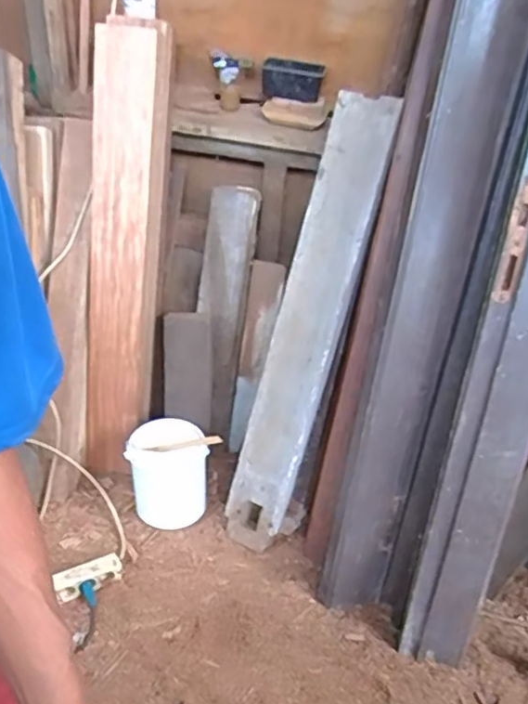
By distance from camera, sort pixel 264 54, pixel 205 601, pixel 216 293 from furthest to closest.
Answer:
pixel 216 293 > pixel 264 54 > pixel 205 601

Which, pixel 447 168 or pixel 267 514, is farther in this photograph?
pixel 267 514

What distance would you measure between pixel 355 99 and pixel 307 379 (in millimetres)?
554

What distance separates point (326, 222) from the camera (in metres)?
1.278

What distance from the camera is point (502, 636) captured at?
51.63 inches

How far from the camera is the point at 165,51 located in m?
1.299

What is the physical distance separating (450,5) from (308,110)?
45.7 centimetres

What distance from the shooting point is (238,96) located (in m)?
1.451

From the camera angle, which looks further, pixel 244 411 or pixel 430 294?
pixel 244 411

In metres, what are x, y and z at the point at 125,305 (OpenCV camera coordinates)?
(-0.317, -0.102, 1.394)

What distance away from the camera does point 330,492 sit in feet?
4.284

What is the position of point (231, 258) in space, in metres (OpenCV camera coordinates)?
(-0.081, -0.221, 1.518)

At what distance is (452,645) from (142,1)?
147.8cm

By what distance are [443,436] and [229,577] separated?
0.566m

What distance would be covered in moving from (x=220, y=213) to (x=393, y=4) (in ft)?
1.744

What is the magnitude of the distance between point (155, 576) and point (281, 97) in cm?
109.3

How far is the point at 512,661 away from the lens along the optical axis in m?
1.236

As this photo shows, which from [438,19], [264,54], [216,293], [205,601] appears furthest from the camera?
[216,293]

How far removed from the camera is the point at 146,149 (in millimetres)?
1305

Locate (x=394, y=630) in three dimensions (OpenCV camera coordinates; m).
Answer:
(0.287, 0.609, 1.267)

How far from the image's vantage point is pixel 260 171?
60.14 inches

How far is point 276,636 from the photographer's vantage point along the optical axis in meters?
1.221
